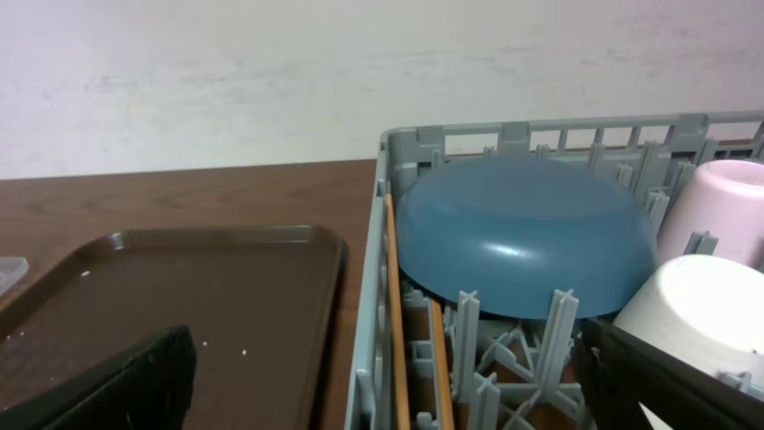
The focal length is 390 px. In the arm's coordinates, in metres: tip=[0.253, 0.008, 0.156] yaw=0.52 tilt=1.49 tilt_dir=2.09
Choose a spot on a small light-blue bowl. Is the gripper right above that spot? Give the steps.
Small light-blue bowl: at (518, 228)
Going straight down, the gripper lands: below the picture
Error right in the picture ~ 0.082 m
Error up in the picture ~ 0.141 m
Picture right, in the arm's axes = (cos(yaw), sin(yaw)) = (cos(0.52), sin(0.52)) = (0.868, 0.497)
Picture up, in the arm's axes = (-sin(yaw), cos(yaw)) = (-0.497, 0.868)
Move = error right * picture right + error up * picture up = 0.082 * (0.868, 0.497) + 0.141 * (-0.497, 0.868) = (0.001, 0.163) m
Goal = tip + move = (0.253, 0.008) + (0.001, 0.163) = (0.254, 0.171) m
Length of the move = sqrt(0.001**2 + 0.163**2) = 0.163 m
Lined up (within 0.02 m)? 0.163 >= 0.02, so no
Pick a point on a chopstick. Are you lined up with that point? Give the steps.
Chopstick: at (396, 317)
Going straight down, the gripper lands: below the picture
Error right in the picture ~ 0.002 m
Error up in the picture ~ 0.116 m
Picture right, in the arm's axes = (cos(yaw), sin(yaw)) = (cos(0.52), sin(0.52)) = (0.868, 0.497)
Picture up, in the arm's axes = (-sin(yaw), cos(yaw)) = (-0.497, 0.868)
Move = error right * picture right + error up * picture up = 0.002 * (0.868, 0.497) + 0.116 * (-0.497, 0.868) = (-0.056, 0.102) m
Goal = tip + move = (0.253, 0.008) + (-0.056, 0.102) = (0.197, 0.110) m
Length of the move = sqrt((-0.056)**2 + 0.102**2) = 0.116 m
Lined up (within 0.02 m)? 0.116 >= 0.02, so no
